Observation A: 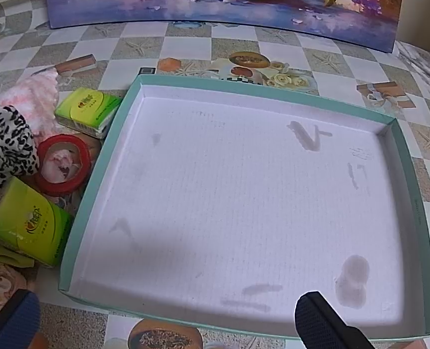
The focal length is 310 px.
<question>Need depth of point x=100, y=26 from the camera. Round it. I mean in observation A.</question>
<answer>approximately 0.44 meters</answer>
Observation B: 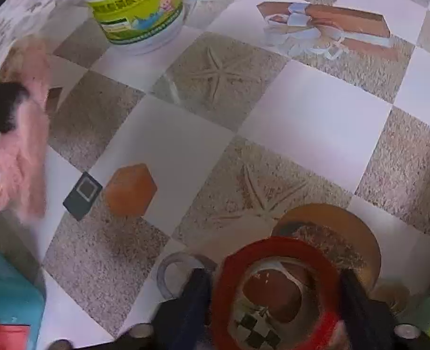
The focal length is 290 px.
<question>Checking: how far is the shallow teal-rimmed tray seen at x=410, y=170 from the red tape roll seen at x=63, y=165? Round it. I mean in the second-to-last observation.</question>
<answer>approximately 0.35 meters</answer>
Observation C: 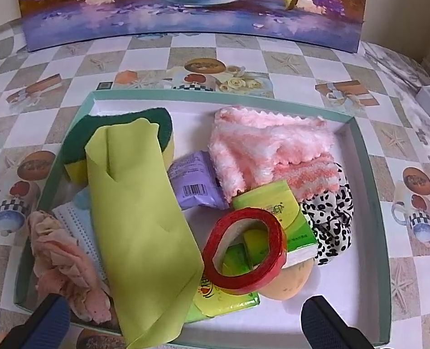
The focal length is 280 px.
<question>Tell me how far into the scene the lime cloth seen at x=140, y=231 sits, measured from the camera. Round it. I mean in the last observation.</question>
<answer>approximately 0.18 meters</answer>
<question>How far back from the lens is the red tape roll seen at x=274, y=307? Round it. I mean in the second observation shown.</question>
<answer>approximately 0.12 meters</answer>
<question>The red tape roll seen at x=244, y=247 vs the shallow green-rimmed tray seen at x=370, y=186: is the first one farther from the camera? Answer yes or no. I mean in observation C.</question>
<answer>no</answer>
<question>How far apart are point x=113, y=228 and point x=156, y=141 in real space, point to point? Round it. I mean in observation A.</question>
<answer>approximately 0.10 meters</answer>
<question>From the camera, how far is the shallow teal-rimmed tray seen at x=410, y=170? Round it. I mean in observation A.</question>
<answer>approximately 0.27 meters</answer>
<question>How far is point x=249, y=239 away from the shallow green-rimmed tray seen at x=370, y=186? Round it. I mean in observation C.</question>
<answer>approximately 0.14 meters</answer>
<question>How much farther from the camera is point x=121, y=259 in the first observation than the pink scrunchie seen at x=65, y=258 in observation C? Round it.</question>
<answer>0.08 meters</answer>
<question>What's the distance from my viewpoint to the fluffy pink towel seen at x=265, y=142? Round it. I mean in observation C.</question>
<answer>approximately 0.21 meters</answer>
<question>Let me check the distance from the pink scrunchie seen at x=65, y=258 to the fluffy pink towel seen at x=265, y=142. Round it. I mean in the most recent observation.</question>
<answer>approximately 0.16 meters</answer>
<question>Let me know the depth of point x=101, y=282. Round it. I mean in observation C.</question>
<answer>approximately 0.16 meters</answer>
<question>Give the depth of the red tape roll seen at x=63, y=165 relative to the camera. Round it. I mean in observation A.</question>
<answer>approximately 0.27 meters</answer>
